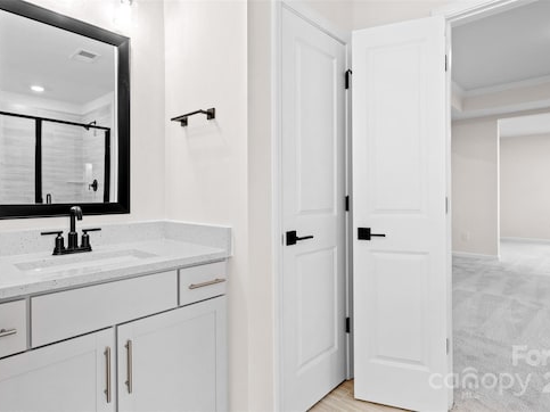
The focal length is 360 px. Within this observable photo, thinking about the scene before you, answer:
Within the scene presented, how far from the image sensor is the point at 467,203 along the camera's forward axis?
675cm

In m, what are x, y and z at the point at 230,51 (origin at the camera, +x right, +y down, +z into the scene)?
(-0.22, -0.77, 1.77)

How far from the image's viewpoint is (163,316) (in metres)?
1.49

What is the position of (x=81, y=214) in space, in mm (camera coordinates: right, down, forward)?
(-920, 41, 1667)

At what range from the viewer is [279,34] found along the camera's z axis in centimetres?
177

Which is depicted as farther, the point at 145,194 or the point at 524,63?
the point at 524,63

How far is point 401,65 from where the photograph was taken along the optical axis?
6.65 ft

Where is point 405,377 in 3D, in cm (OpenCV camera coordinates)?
(74, 97, 204)

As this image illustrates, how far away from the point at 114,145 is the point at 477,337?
3167 millimetres

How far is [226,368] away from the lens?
174 cm

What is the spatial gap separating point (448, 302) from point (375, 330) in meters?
0.44

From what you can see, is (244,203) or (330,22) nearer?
(244,203)

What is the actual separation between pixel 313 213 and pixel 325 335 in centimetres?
73

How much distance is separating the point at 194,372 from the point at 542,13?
4.20 meters

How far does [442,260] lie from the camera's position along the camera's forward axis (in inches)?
77.3

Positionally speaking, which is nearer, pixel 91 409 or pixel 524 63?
pixel 91 409

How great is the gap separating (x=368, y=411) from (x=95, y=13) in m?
2.66

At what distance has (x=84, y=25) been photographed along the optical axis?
1.86 m

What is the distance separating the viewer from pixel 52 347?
1184mm

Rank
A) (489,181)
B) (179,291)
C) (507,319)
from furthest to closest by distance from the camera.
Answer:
(489,181) > (507,319) > (179,291)

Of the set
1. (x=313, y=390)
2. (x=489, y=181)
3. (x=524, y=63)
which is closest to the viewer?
(x=313, y=390)

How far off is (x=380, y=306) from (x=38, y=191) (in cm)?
193

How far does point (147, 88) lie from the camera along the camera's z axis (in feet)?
6.96
